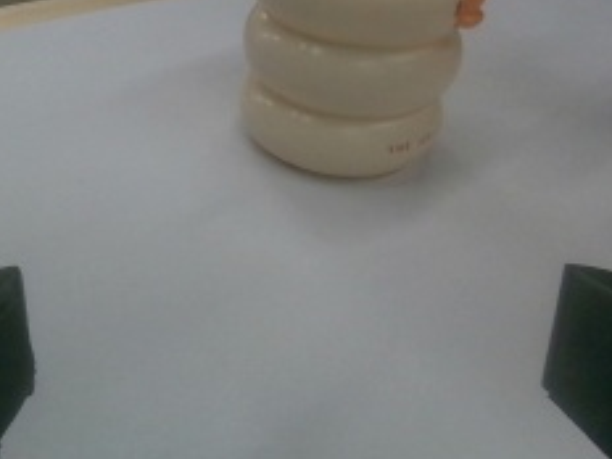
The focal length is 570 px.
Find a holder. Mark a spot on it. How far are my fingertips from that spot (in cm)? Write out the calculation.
Where the fingertips would meet: at (281, 291), depth ≈ 11.4 cm
Holder: at (352, 56), depth ≈ 23.5 cm
Forward = object depth - fingertip depth = 23.5 - 11.4 = 12.1 cm
Right of the fingertips ≈ 4.0 cm
Down from the fingertips ≈ -8.9 cm
Total distance = sqrt(forward^2 + right^2 + down^2) = sqrt(12.1^2 + 4.0^2 + (-8.9)^2) = 15.5 cm
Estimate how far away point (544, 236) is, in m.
0.253
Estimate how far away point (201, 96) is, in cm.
33.1
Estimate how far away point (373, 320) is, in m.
0.212
